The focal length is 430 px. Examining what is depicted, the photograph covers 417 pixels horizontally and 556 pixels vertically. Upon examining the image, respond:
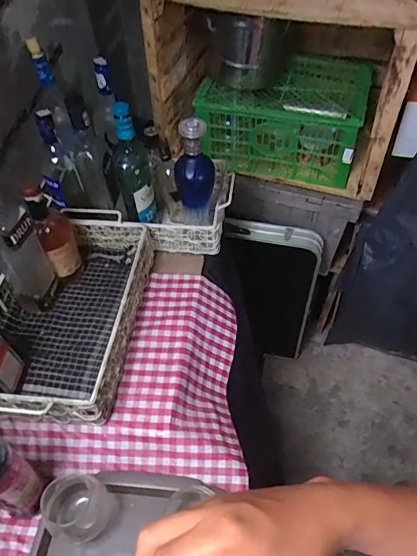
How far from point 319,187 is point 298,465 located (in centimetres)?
84.5

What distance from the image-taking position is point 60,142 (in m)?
0.85

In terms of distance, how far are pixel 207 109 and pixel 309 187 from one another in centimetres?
33.1

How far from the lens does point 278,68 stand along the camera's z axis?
43.33 inches

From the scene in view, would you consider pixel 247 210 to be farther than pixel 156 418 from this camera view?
Yes

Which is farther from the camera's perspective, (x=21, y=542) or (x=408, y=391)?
(x=408, y=391)

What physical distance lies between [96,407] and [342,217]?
2.657 ft

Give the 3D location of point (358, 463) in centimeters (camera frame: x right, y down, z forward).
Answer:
(48.2, 59.7, 131.7)

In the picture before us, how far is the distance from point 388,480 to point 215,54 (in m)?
1.32

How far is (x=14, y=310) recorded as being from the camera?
2.707ft

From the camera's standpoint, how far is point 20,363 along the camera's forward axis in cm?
71.6

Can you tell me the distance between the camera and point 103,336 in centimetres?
80.0

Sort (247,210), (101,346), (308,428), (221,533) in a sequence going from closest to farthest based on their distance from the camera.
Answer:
(221,533)
(101,346)
(247,210)
(308,428)

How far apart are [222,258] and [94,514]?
0.79 metres

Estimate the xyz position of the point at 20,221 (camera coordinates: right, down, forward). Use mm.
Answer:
(-308, -90, 725)

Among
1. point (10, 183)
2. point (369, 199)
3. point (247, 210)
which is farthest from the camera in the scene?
point (247, 210)

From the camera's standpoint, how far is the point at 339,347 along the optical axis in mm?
1586

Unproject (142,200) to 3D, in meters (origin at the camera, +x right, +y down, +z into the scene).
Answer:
(-0.133, -0.156, 0.899)

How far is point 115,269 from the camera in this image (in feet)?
3.00

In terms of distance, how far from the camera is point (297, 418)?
1.41 metres

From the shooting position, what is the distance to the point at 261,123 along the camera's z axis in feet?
3.54

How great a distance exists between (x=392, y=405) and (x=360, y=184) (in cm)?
79.9

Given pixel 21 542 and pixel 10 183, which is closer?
pixel 21 542
